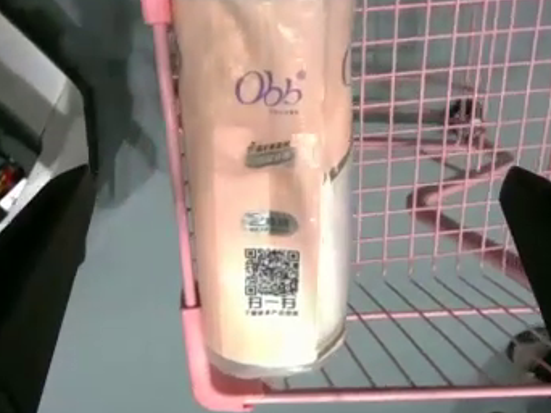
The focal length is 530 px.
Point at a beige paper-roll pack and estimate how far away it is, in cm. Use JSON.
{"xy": [261, 42], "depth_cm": 21.1}
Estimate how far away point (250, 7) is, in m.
0.21
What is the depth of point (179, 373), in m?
1.18
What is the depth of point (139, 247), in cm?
101.8
